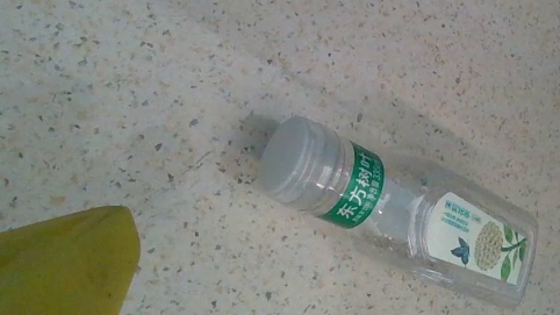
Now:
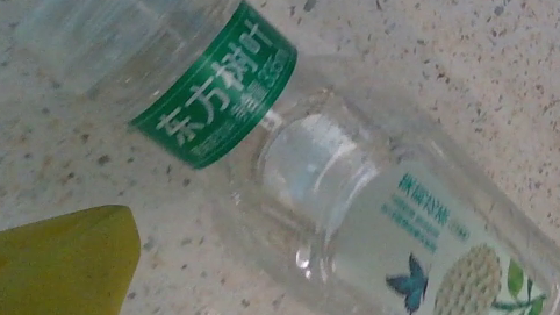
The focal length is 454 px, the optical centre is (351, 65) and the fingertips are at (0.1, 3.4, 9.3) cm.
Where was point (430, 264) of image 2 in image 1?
[468, 239]
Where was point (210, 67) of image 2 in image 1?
[355, 181]
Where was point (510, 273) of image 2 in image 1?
[505, 232]
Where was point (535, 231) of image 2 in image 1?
[512, 207]
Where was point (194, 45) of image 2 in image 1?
[345, 173]
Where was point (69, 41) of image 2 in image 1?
[295, 190]
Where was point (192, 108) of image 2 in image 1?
[352, 201]
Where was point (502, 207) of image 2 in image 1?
[492, 200]
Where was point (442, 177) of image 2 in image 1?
[462, 196]
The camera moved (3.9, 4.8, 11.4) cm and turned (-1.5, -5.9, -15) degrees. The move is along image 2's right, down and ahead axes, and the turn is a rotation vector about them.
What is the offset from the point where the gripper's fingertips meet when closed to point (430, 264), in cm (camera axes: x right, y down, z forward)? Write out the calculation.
Match in image 1: (468, 239)
Lens distortion: small, but the parallax is too slight for a reliable depth
Estimated depth ~ 11.0 cm
Right of the camera = (x - centre x) * depth / focal length = (430 - 351) * 11.0 / 454 = 1.9 cm
Down from the camera = (y - centre y) * depth / focal length = (264 - 65) * 11.0 / 454 = 4.8 cm
From the fingertips = (right, down, depth) - fingertips = (1.9, 4.8, 11.0) - (0.1, 3.4, 9.3) = (1.8, 1.4, 1.7) cm
If I closed now, would that point be between the fingertips? no
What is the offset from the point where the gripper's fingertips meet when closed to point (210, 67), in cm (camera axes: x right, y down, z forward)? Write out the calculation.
Match in image 1: (355, 181)
Lens distortion: small
Corrected for the turn = (355, 181) rotated by (1.5, 5.9, 15) degrees = (373, 172)
Shift in x = 373 - 210 = 163 px
Pixels from centre = 373 - 351 = 22 px
Depth = (focal length * move right - pixels from centre * move ahead) / shift = (454 * 3.9 - 22 * 11.4) / 163 = (1770.6 - 250.8) / 163 = 1519.8 / 163 = 9.3 cm
Right of the camera = (x - centre x) * depth / focal length = (210 - 351) * 9.3 / 454 = -2.9 cm
Down from the camera = (y - centre y) * depth / focal length = (67 - 65) * 9.3 / 454 = 0.0 cm
From the fingertips = (right, down, depth) - fingertips = (-2.9, 0.0, 9.3) - (0.1, 3.4, 9.3) = (-3.0, -3.4, 0.0) cm
If I closed now, would that point be between the fingertips? no
